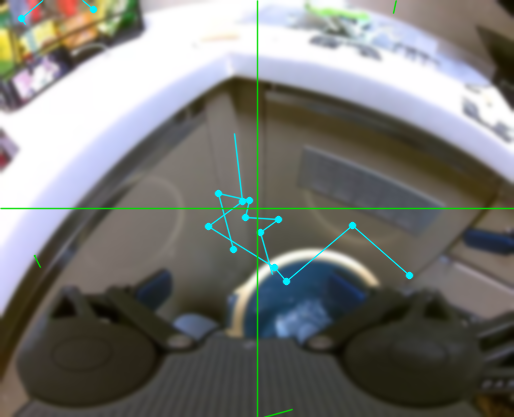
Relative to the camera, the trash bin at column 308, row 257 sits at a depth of eighteen inches.
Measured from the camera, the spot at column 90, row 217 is seven inches away.
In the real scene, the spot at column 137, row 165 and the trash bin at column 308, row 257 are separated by fourteen inches, point to point.
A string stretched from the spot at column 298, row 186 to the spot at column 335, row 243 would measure six inches.
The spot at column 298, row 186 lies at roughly sixteen inches from the camera.
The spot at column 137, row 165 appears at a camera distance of eight inches.
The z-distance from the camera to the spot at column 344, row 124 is eleven inches.
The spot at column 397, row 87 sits seven inches from the camera.
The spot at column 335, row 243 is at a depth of eighteen inches.
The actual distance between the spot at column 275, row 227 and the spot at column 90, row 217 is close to sixteen inches.
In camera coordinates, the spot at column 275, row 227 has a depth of twenty-one inches.
